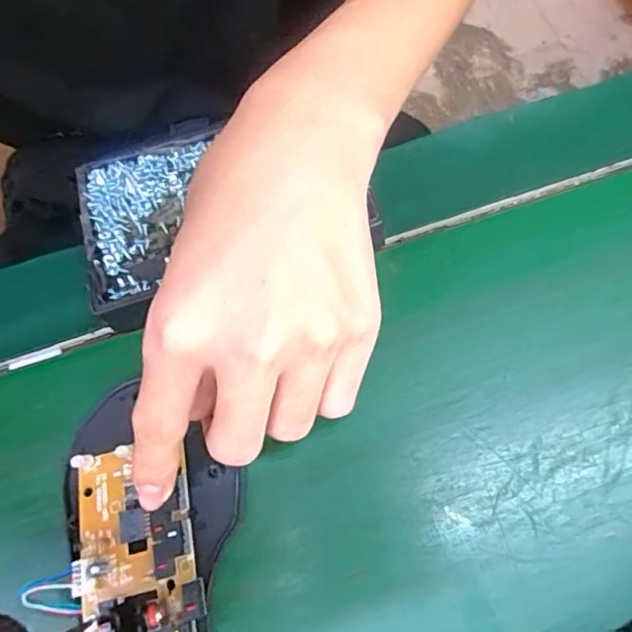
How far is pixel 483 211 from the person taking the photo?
27.5cm

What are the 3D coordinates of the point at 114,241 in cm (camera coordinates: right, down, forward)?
(-9.8, -3.8, 27.7)

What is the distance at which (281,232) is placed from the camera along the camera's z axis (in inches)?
7.14

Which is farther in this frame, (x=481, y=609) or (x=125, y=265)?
(x=125, y=265)

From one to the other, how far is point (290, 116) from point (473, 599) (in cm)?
19.8

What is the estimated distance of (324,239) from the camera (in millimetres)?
187

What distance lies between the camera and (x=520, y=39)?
3.908ft

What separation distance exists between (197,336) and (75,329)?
5.30 inches

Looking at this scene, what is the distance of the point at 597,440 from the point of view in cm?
22.8

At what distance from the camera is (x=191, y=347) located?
0.173 m

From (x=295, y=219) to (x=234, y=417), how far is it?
0.069m

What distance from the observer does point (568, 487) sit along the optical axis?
0.733ft

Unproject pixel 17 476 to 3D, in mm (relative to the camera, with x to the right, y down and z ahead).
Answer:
(-129, 69, 255)

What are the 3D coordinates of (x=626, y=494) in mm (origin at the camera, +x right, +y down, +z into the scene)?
(129, 74, 219)

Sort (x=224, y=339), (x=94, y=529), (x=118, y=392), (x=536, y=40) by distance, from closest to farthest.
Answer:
(x=224, y=339)
(x=94, y=529)
(x=118, y=392)
(x=536, y=40)

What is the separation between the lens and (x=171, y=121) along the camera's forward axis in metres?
0.364

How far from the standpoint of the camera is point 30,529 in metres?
0.245

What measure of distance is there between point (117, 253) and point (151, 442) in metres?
0.112

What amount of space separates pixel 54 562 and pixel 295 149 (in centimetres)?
19.2

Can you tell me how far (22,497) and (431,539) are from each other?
175 millimetres

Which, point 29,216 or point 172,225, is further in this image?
point 29,216

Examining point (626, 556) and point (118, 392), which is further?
point (118, 392)

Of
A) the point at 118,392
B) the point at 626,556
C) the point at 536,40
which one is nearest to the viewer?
the point at 626,556
